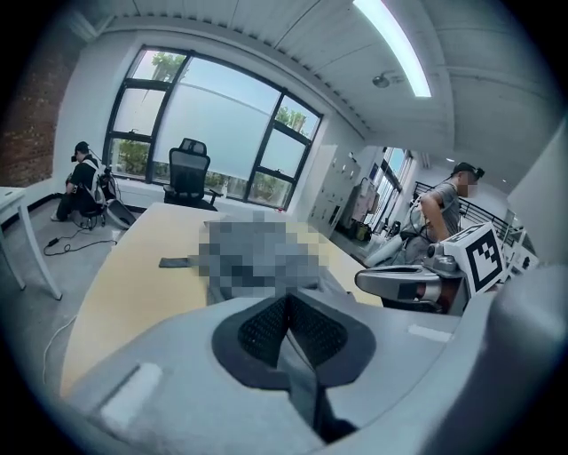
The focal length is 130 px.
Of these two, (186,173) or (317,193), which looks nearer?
(186,173)

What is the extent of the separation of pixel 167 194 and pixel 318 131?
2681 millimetres

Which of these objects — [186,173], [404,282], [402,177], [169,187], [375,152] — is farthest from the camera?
[402,177]

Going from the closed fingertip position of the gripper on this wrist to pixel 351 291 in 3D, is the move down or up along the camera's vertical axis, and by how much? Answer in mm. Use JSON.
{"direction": "down", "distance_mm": 191}

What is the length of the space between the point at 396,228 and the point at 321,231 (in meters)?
5.43

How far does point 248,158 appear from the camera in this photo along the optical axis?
6.899 ft

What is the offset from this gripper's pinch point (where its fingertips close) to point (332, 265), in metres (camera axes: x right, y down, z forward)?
(0.200, 0.131, 0.452)

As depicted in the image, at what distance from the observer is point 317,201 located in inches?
85.92

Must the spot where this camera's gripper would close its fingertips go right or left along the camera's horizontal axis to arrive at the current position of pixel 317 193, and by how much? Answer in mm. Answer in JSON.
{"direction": "right", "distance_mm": 511}

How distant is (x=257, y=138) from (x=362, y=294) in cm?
244.5

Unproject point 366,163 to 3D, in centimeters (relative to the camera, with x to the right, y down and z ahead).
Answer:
(207.2, -156.6, 297.7)

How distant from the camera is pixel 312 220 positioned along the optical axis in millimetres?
2334

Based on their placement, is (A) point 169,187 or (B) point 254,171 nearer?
(A) point 169,187

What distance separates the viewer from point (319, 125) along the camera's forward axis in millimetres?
2275

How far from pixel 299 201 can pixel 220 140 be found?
5.582 feet

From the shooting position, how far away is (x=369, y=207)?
124.84 inches

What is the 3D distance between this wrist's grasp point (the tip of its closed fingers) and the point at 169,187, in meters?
1.53

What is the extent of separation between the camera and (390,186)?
4613mm

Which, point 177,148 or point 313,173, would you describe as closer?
point 177,148

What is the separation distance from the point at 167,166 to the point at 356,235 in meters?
4.15

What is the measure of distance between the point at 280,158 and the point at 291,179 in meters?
0.47

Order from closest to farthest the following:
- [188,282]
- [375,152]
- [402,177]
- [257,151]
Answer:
1. [188,282]
2. [257,151]
3. [375,152]
4. [402,177]

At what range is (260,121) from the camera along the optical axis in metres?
1.90

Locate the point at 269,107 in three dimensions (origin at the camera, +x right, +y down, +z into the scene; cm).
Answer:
(-27.4, -195.8, 183.9)

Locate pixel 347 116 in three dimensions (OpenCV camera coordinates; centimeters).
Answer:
(121.2, -209.9, 207.5)

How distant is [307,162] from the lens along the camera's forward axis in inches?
97.40

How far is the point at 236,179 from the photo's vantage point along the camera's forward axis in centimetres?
218.8
